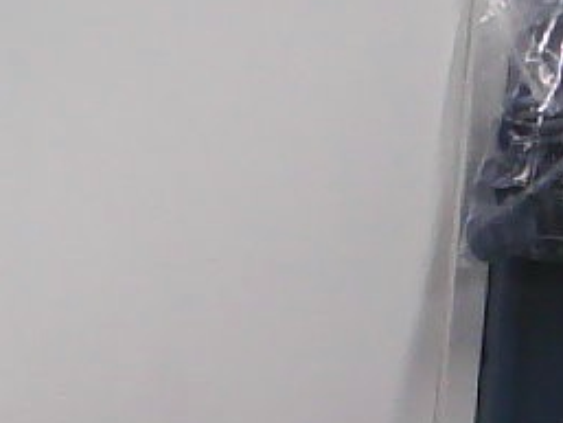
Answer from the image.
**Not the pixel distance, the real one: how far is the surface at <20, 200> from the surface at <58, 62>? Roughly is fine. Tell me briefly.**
Best guess: 9 cm.

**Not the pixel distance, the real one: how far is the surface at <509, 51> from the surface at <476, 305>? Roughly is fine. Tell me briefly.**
Best guess: 17 cm.

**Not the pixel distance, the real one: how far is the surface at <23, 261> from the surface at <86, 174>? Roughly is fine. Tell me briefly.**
Best guess: 7 cm.

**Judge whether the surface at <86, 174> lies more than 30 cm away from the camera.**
yes

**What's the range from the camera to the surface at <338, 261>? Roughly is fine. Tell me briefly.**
74 cm or so.

